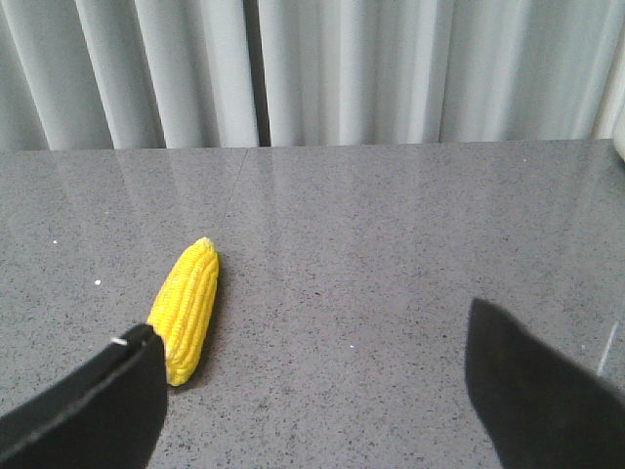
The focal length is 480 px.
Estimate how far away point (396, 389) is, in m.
0.38
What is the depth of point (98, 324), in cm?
44.9
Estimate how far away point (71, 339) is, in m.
0.43
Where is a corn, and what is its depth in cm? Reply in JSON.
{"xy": [181, 313], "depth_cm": 39.6}
